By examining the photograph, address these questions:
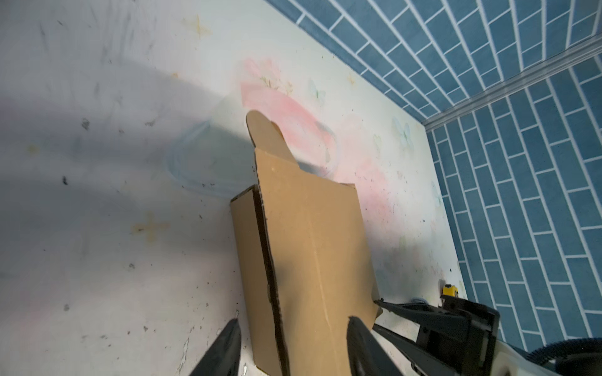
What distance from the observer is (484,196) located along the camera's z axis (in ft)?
2.235

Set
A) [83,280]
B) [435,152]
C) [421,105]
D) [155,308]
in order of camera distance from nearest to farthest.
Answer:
[83,280]
[155,308]
[421,105]
[435,152]

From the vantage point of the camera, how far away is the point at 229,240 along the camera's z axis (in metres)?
0.209

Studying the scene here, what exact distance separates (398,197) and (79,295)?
1.703 feet

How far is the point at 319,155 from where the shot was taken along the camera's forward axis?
33.1cm

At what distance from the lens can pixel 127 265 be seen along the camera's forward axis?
156 mm

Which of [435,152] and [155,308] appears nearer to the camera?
[155,308]

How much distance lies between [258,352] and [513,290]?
81.9 centimetres

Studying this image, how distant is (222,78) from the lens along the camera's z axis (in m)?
0.246

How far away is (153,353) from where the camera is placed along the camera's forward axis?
15.4cm

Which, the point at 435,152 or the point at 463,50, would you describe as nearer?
the point at 463,50

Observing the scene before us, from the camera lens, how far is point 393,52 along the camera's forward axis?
493mm

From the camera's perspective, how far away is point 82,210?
14.7cm

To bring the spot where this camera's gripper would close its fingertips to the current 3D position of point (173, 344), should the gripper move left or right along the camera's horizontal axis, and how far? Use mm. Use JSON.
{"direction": "left", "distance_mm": 91}

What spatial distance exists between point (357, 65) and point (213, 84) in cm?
42.0

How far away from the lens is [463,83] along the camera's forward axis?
0.623 meters

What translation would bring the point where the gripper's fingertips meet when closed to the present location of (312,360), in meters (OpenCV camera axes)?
(0.014, 0.041, 0.040)

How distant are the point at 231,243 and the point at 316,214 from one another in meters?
0.090

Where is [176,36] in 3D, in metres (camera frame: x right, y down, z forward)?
(-0.123, -0.166, 0.222)

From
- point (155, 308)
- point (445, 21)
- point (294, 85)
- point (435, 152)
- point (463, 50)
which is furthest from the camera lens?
point (435, 152)

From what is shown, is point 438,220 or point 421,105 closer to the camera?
point 438,220

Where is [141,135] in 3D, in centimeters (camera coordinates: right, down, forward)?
(-13.0, -5.6, 18.1)

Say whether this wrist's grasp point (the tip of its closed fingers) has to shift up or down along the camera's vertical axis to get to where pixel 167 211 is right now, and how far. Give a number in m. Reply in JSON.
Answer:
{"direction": "up", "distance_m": 0.046}

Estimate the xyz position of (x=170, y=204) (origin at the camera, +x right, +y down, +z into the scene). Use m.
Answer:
(-0.106, -0.001, 0.183)

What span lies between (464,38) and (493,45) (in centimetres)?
9.6

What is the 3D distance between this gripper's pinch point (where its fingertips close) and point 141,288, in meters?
0.129

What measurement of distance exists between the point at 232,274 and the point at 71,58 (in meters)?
0.206
